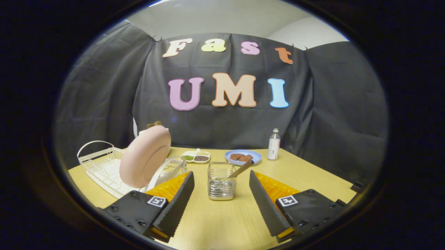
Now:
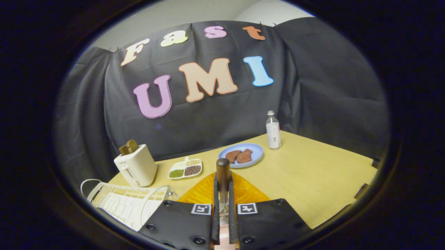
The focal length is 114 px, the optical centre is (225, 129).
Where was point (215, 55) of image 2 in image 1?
[245, 71]
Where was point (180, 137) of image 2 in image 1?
[196, 132]
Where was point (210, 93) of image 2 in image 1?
[233, 103]
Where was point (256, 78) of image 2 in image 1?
[274, 99]
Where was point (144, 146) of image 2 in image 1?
[167, 129]
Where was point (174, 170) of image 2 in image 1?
[185, 155]
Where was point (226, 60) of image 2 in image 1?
[253, 78]
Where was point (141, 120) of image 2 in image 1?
[168, 109]
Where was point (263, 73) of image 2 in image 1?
[281, 96]
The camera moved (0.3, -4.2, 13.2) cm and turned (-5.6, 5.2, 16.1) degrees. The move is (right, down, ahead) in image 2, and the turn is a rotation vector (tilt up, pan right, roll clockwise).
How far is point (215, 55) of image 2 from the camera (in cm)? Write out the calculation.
In image 1: (245, 71)
Lens distortion: too large to triangulate
Depth by eye ≈ 68.4 cm
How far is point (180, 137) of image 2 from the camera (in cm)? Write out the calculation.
In image 1: (196, 132)
Lens distortion: small
Corrected for the turn = (196, 132) rotated by (5.6, -5.2, -16.1) degrees = (185, 131)
Disparity in y = 131 - 137 = -6 px, too small to triangulate
Depth by eye ≈ 75.4 cm
